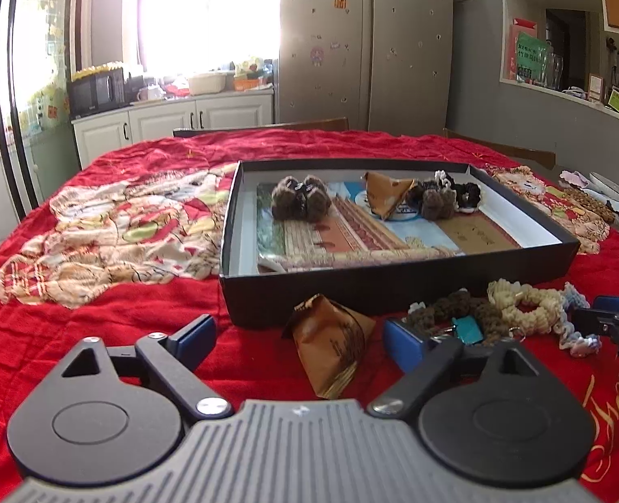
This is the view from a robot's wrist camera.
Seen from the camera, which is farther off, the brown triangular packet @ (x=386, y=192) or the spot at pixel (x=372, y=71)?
the spot at pixel (x=372, y=71)
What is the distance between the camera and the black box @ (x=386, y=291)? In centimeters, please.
18.3 cm
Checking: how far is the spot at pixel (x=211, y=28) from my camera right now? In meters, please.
1.631 m
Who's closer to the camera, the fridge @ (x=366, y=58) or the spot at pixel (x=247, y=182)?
the spot at pixel (x=247, y=182)
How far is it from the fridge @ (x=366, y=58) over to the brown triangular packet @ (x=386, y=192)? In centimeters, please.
129.2 cm
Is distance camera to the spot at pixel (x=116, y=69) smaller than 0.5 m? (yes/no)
no
